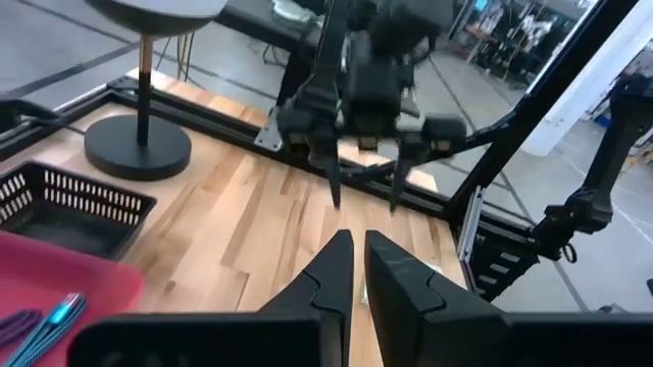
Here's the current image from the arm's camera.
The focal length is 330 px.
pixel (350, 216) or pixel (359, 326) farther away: Pixel (350, 216)
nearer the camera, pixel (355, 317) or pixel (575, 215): Pixel (355, 317)
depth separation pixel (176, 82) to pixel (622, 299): 172.7 cm
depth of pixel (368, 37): 33.5 cm
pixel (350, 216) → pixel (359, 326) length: 25.5 cm
